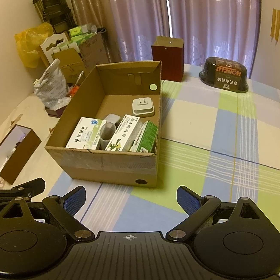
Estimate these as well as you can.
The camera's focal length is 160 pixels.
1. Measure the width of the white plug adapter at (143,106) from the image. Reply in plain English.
About 2.5 inches, judging by the image.
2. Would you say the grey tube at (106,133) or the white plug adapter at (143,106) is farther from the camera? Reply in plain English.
The white plug adapter is more distant.
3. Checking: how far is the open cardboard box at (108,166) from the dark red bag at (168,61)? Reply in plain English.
Close to 17.3 inches.
